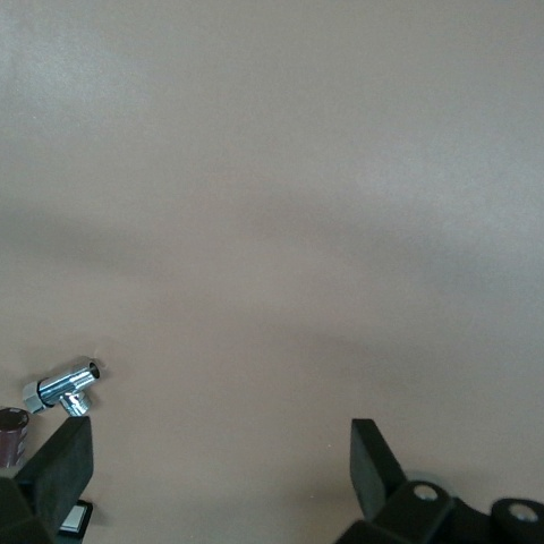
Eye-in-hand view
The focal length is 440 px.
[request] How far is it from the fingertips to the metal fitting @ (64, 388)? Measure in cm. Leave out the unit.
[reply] 22.3
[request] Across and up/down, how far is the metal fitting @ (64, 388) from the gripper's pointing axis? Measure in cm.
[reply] left by 13.4, down by 4.0
